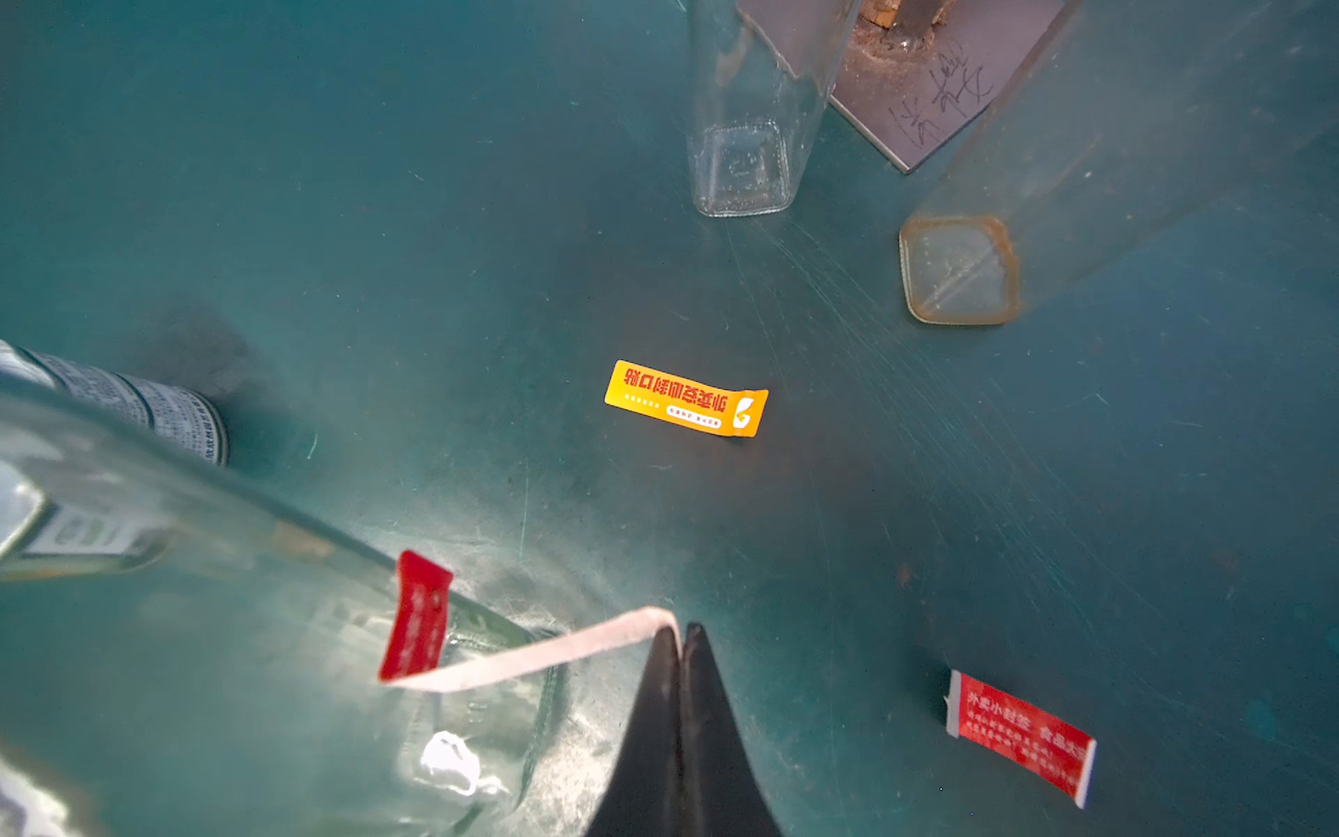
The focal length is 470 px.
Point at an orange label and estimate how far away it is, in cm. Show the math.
Location: (685, 399)
Edge pixels: (608, 384), (761, 417)
Apparent size = √((761 - 608)² + (417 - 384)²) = 157 px
Actual size ≈ 7.5 cm
Distance from the camera = focal length · actual size / apparent size = 470 · 7.5 / 157 = 22.5 cm
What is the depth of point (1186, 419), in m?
0.219
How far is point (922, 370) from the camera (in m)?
0.228
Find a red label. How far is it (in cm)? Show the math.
Location: (1020, 736)
Edge pixels: (1007, 758), (1035, 707)
Apparent size = √((1035 - 1007)² + (758 - 707)²) = 58 px
Actual size ≈ 2.2 cm
Distance from the camera = focal length · actual size / apparent size = 470 · 2.2 / 58 = 17.8 cm
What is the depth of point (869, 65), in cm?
27.1
